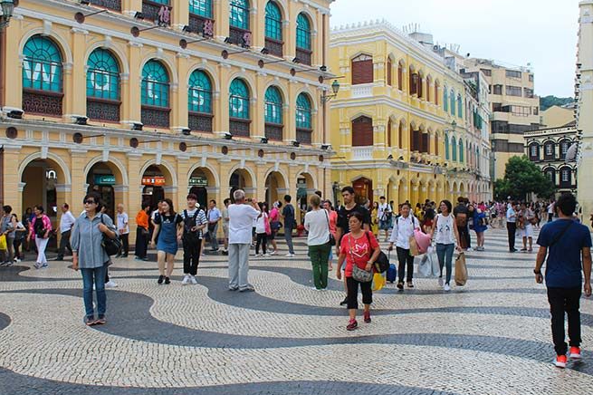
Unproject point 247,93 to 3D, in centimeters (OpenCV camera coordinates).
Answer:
(-237, -503, 2993)

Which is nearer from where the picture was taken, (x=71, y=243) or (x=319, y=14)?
(x=71, y=243)

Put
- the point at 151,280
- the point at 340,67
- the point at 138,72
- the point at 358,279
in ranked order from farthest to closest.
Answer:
the point at 340,67
the point at 138,72
the point at 151,280
the point at 358,279

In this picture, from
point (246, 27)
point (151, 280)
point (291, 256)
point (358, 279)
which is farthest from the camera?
point (246, 27)

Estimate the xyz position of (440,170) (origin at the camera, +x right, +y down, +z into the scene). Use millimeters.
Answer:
(11588, -2150, 49457)

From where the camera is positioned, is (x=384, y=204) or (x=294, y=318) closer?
(x=294, y=318)

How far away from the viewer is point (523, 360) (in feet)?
22.8

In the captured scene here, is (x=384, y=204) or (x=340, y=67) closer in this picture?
(x=384, y=204)

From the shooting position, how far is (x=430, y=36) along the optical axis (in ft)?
190

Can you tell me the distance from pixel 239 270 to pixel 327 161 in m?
22.8

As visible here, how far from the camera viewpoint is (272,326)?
8898mm

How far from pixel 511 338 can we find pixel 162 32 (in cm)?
2104

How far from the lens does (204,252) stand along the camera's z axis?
878 inches

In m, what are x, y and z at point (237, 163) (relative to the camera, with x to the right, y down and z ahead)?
(-2.76, -1.60, 29.02)

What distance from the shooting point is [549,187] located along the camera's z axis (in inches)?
3014

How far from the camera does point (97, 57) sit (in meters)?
23.4

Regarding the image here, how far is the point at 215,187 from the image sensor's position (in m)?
28.0

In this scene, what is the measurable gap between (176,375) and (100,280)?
3170 mm

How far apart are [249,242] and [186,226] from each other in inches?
69.0

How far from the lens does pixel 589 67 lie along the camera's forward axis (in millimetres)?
36128

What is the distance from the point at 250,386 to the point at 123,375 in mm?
1423

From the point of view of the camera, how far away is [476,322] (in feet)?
29.4

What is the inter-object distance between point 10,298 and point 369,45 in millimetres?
32306
